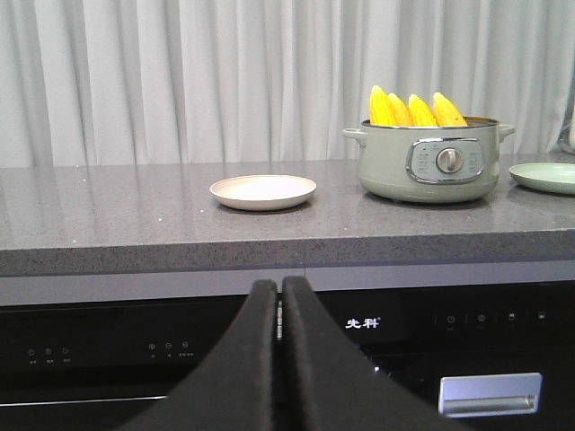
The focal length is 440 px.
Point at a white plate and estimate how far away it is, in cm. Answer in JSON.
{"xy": [252, 192], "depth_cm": 90.4}
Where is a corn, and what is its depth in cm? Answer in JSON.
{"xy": [447, 116], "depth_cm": 84.5}
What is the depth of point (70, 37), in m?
1.154
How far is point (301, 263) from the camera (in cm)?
65.1
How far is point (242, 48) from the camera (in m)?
1.141
